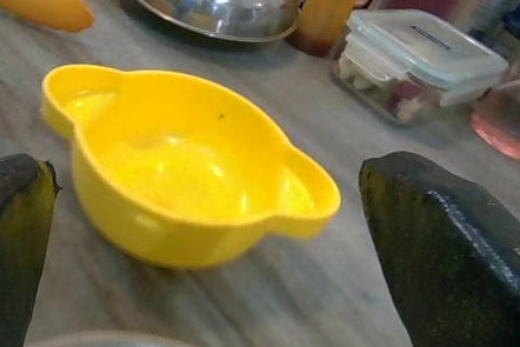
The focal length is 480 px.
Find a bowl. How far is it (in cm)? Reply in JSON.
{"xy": [184, 164], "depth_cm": 25.5}
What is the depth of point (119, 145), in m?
0.242
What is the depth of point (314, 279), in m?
0.233
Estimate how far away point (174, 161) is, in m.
0.255
